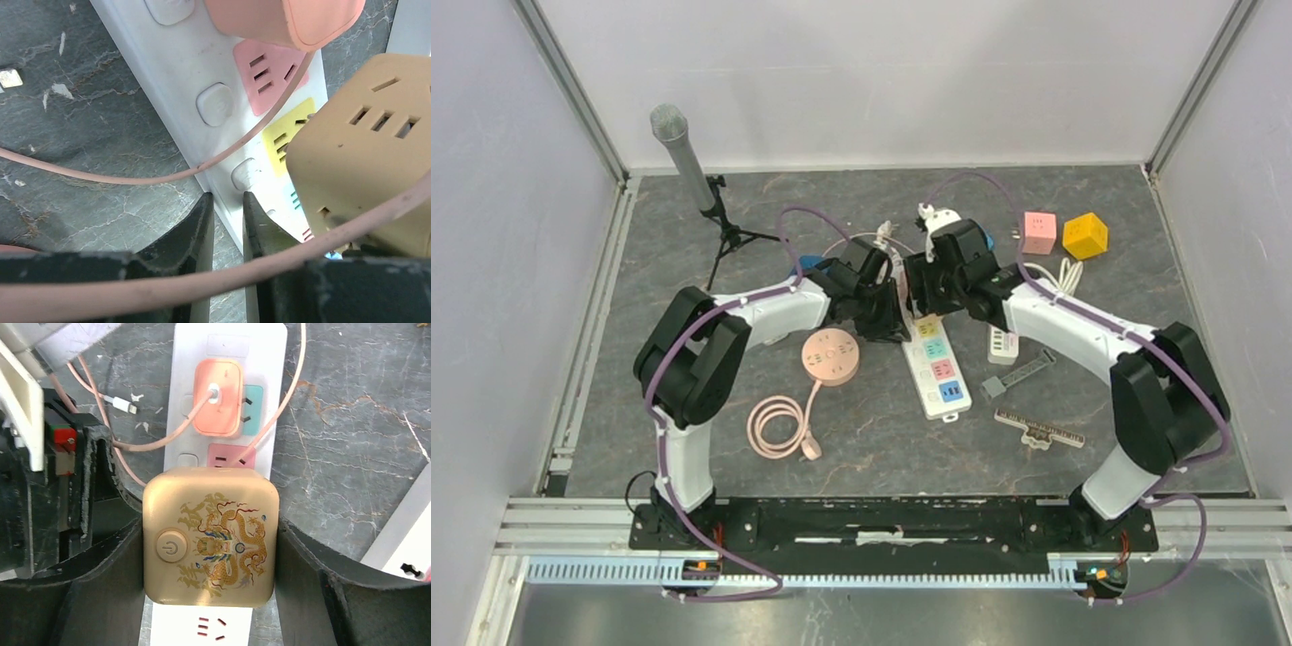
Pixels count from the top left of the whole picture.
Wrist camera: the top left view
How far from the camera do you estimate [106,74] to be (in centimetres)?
12.1

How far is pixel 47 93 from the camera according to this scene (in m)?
0.11

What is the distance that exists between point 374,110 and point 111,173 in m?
0.11

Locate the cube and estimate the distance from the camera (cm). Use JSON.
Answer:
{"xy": [399, 149], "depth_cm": 6.5}

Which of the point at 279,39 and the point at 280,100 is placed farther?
the point at 280,100

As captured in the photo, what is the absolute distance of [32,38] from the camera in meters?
0.10

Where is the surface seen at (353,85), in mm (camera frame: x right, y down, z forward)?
(43, -24, 88)

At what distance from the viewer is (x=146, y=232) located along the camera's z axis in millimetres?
165

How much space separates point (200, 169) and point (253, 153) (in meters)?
0.03

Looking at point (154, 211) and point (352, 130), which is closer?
point (352, 130)

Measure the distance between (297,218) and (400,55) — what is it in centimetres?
11.5

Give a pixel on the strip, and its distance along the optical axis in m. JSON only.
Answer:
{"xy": [176, 60], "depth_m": 0.100}

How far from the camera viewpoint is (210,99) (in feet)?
0.36

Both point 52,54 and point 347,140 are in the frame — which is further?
point 52,54

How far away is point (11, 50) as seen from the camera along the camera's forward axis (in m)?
0.10

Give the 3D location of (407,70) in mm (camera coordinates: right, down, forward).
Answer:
(56, -26, 81)

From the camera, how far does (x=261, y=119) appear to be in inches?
5.03

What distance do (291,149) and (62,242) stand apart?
0.389 feet

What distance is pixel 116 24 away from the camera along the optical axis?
0.292 feet
